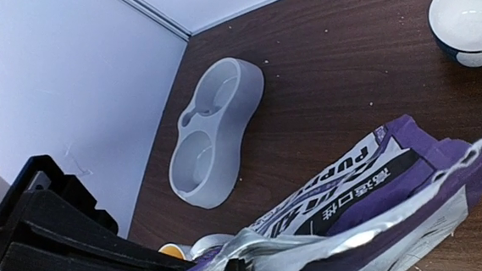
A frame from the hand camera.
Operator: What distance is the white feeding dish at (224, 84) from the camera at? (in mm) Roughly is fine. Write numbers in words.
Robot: Six hundred three millimetres.
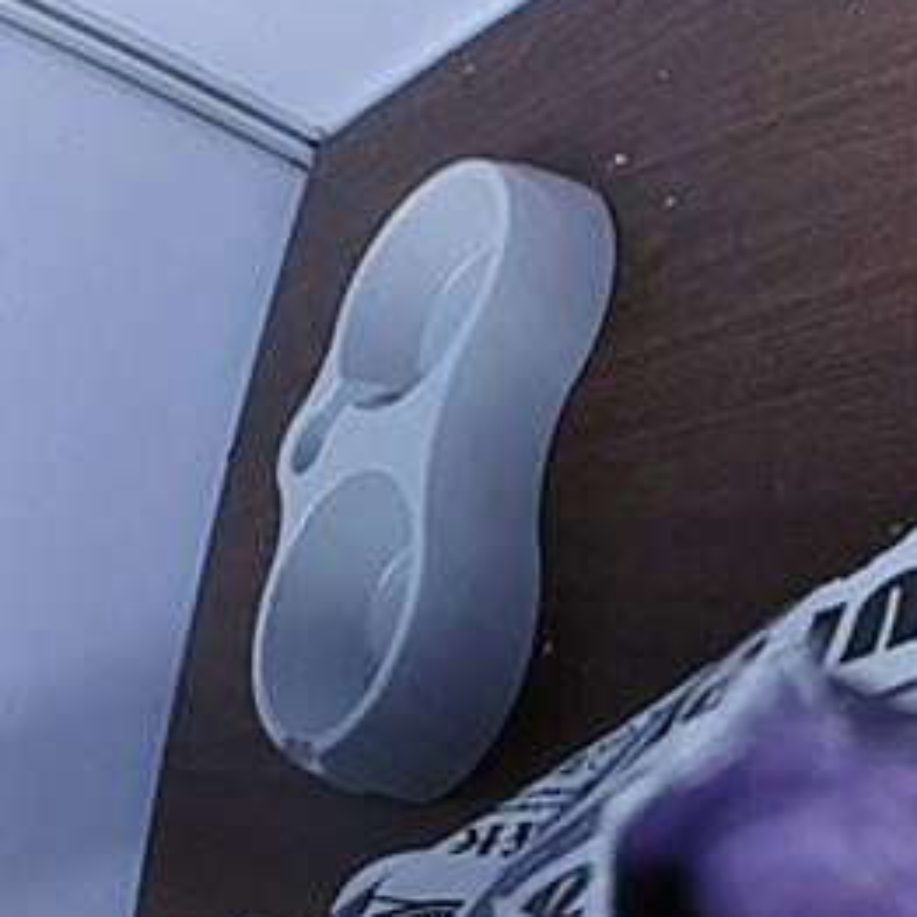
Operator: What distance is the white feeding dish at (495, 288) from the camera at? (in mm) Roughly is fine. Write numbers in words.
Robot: Four hundred seventy-nine millimetres.
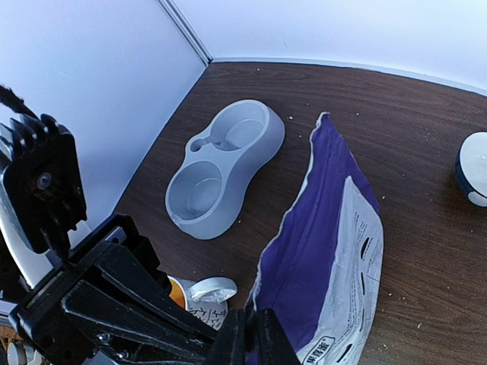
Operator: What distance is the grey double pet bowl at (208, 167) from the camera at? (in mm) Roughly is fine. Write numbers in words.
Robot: Five hundred five millimetres.
